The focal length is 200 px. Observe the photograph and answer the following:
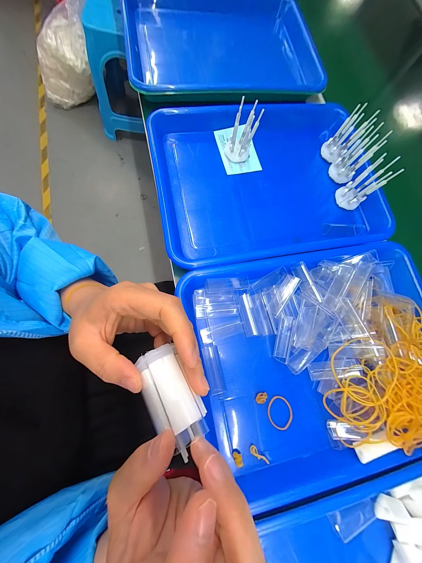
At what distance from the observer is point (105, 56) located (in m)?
0.909

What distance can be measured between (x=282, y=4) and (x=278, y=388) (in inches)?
26.73

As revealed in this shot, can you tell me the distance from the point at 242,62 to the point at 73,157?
1222 mm

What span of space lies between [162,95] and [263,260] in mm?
308

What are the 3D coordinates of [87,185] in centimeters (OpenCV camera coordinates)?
(-76.8, -58.0, 120.8)

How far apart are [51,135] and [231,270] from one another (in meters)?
1.645

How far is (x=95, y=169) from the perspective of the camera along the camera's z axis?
3.945ft

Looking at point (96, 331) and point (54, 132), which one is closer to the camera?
point (96, 331)

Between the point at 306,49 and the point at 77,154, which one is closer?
the point at 306,49

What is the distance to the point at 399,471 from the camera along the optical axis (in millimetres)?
220

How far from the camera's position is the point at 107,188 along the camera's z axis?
1226mm

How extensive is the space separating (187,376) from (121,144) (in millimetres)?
1540

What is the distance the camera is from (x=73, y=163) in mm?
1212

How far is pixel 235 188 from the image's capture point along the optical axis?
31.5cm

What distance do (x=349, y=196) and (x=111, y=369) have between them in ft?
1.238

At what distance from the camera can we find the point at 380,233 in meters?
0.298

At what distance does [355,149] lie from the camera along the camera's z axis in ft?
1.005

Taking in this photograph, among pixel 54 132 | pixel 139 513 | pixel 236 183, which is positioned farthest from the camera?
pixel 54 132

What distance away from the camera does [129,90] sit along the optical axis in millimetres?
1278

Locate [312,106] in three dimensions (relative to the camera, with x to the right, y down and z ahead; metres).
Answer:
(0.168, -0.287, 0.343)

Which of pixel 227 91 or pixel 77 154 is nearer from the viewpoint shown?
pixel 227 91

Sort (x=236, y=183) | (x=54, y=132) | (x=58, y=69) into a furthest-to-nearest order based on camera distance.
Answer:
(x=54, y=132)
(x=58, y=69)
(x=236, y=183)

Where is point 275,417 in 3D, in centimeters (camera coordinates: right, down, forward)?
(7.4, 16.0, 23.4)
